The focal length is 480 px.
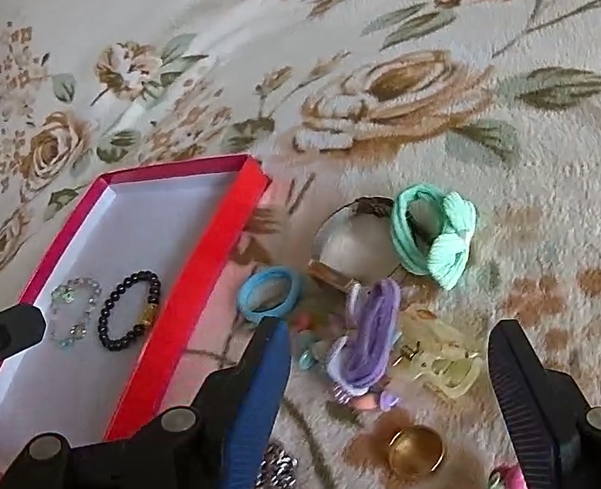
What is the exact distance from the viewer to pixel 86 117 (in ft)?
1.952

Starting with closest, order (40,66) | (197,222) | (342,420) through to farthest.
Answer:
1. (342,420)
2. (197,222)
3. (40,66)

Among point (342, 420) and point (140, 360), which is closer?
point (342, 420)

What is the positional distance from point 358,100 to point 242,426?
0.279 metres

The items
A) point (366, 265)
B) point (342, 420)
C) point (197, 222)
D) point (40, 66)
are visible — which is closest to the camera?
point (342, 420)

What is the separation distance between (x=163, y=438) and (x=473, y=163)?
20.9 cm

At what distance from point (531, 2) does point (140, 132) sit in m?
0.449

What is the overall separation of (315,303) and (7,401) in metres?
0.315

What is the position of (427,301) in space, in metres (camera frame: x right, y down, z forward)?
(0.056, 0.026, 0.207)

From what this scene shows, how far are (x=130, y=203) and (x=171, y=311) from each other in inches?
7.70

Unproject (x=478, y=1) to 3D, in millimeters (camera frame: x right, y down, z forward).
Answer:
(137, -194, 325)

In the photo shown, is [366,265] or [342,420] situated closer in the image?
[342,420]

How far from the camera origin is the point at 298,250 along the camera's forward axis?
27.7 cm

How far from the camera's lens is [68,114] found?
0.605 m

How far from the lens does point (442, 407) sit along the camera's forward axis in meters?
0.175

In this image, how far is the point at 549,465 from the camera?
0.222 feet

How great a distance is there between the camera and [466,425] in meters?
0.164

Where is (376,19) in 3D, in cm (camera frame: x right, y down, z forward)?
(6.2, -19.8, 38.4)

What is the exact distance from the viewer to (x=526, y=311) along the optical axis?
0.574ft

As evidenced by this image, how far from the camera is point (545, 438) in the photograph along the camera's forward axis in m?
0.071

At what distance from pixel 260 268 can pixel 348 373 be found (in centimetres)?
12.2

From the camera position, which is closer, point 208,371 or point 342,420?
point 342,420

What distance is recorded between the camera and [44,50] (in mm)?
570
